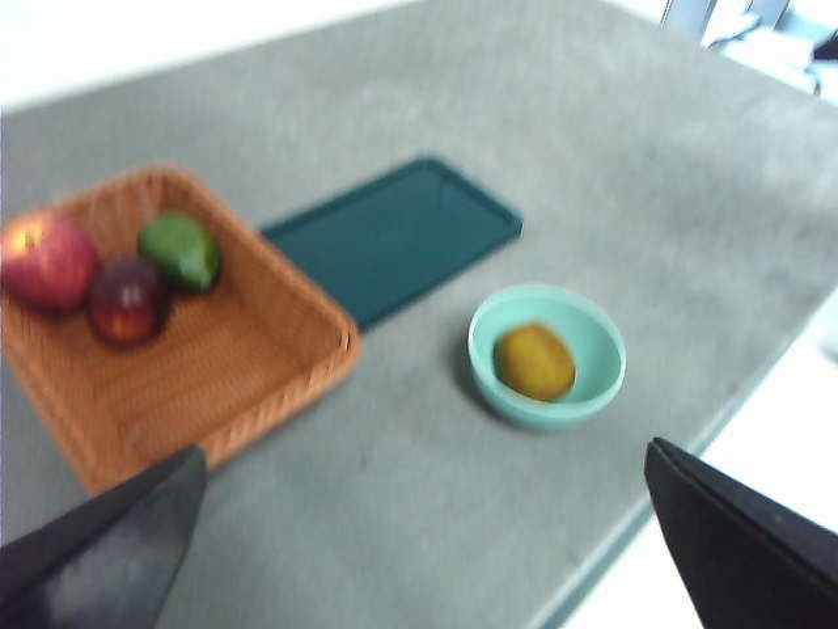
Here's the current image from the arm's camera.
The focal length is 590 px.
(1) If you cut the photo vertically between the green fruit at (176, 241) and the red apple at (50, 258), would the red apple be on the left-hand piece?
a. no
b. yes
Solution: b
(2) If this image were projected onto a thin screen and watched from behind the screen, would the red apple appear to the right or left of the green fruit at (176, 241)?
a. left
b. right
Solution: b
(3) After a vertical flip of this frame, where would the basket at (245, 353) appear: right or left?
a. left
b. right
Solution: a
